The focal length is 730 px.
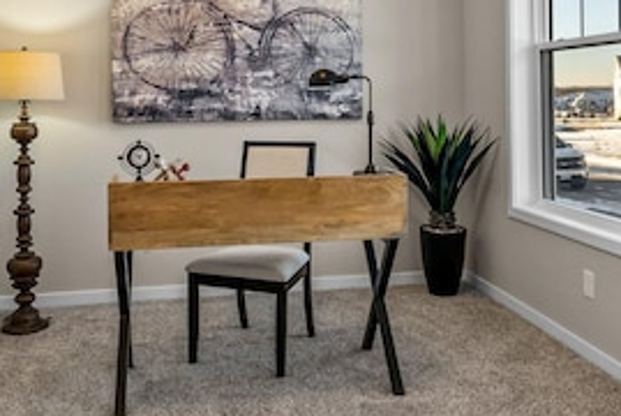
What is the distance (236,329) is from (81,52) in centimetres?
172

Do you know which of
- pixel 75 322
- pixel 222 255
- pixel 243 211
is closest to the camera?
pixel 243 211

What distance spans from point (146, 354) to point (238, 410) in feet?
2.40

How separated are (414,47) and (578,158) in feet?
4.05

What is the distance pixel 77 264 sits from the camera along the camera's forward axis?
13.5 feet

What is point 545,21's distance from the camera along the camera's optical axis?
12.3ft

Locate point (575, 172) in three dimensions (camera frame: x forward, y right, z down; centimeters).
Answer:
(362, 129, -19)

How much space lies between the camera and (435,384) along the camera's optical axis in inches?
119

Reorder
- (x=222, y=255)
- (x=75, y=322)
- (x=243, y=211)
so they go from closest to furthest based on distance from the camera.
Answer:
1. (x=243, y=211)
2. (x=222, y=255)
3. (x=75, y=322)

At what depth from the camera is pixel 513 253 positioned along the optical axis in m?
3.94

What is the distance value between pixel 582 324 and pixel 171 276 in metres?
2.19

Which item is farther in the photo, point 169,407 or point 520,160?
point 520,160

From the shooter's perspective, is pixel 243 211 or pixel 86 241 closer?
pixel 243 211

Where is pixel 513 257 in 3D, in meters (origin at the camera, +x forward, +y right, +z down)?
(3.94, 1.06, 0.24)

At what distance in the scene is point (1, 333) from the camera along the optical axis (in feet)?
12.0

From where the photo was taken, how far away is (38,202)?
4.00m

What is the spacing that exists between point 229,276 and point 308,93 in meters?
1.47

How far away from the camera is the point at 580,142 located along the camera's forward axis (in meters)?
3.55

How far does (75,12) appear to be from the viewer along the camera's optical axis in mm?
3905

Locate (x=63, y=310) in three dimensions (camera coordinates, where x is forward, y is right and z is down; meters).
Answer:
(4.03, -1.34, 0.54)

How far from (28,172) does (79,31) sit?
850mm

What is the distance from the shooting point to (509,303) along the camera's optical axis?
3.99m

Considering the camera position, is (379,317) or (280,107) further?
(280,107)
